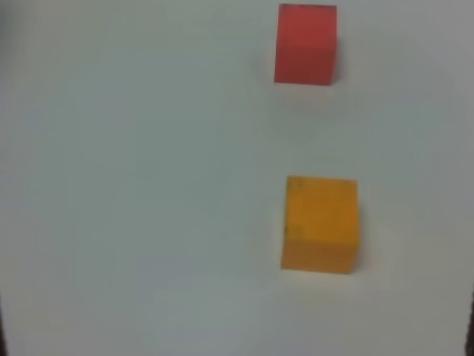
In the left-right direction, the red cube is displaced from the claw by 0.07 meters to the right.
Looking down the gripper's axis, the fingertips are behind the red cube by 0.33 meters.
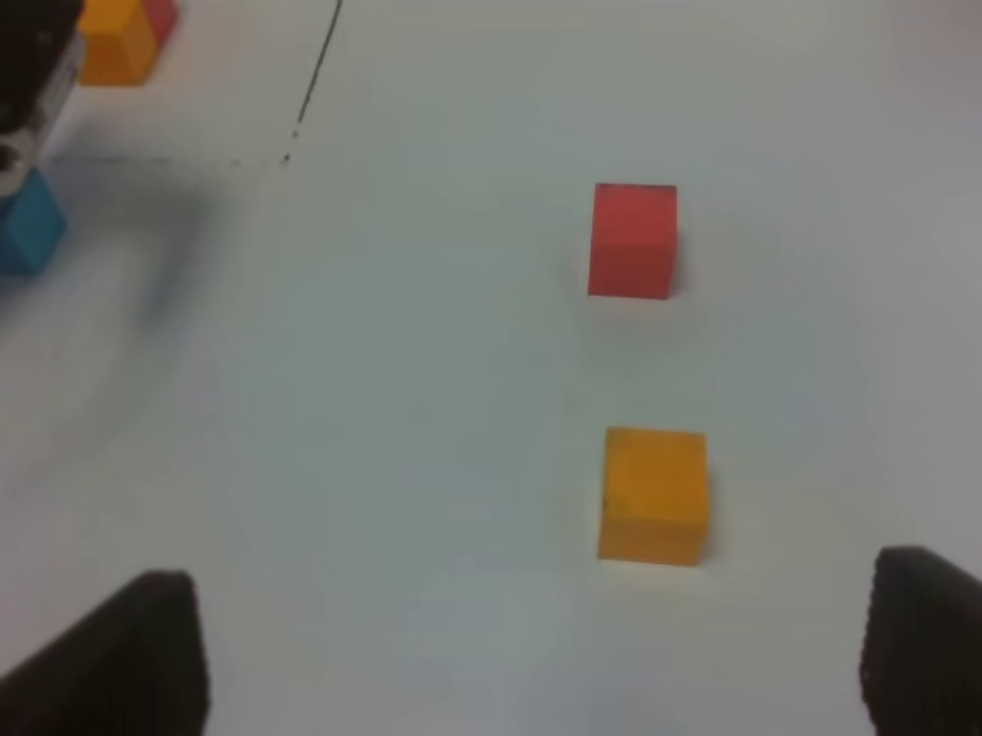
In the left-right direction, the red cube at (632, 236) is displaced from the claw by 0.07 meters to the right.
Looking down the gripper's axis, the fingertips are behind the orange cube at (655, 494) by 0.21 meters.
